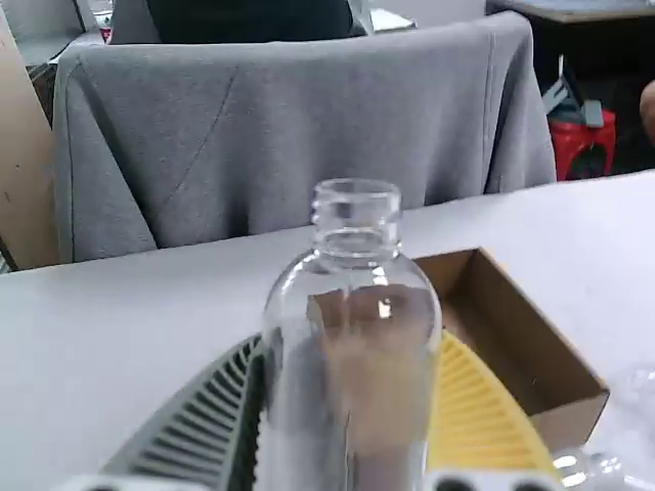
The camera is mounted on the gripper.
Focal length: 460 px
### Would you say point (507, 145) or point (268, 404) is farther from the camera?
point (507, 145)

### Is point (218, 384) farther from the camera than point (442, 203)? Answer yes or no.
No.

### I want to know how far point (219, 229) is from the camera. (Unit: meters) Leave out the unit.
0.578

